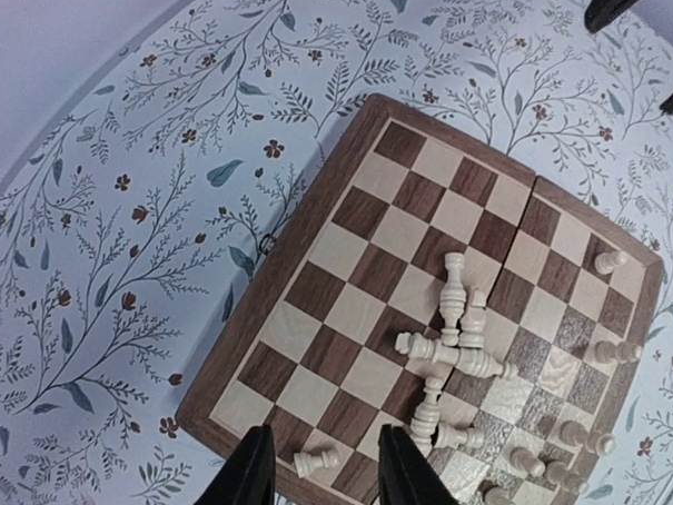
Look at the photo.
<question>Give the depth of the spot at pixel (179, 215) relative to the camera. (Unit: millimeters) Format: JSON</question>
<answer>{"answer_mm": 288}</answer>
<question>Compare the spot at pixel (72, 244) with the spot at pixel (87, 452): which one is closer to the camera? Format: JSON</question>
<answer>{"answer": "spot at pixel (87, 452)"}</answer>
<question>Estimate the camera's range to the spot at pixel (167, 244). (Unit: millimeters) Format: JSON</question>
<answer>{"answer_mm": 282}</answer>
